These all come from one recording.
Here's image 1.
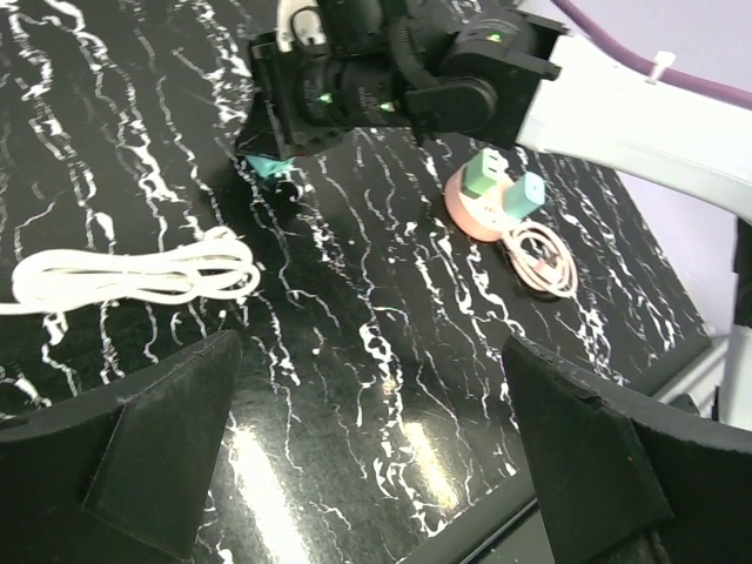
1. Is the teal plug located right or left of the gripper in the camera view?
Right
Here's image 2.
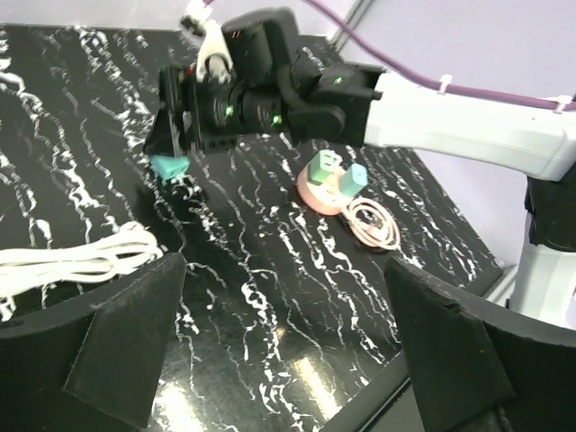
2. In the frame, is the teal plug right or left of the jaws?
Left
